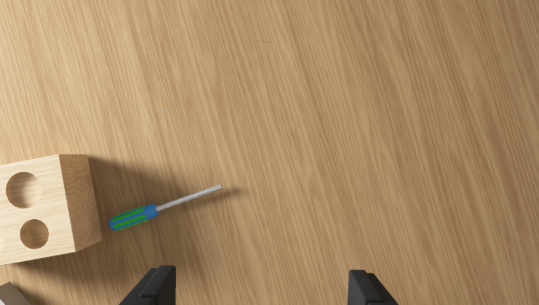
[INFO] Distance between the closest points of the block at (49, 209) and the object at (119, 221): 0.5 inches
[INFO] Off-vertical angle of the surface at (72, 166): 0°
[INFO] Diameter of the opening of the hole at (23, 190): 1.2 inches
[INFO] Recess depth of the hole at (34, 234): 0.5 inches
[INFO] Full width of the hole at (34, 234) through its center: 1.0 inches
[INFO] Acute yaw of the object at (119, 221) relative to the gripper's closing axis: 21°
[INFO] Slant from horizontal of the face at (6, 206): 0°
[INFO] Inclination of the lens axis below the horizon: 87°
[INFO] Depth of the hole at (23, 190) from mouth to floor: 0.2 inches
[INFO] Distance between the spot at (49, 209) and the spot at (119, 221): 2.2 inches
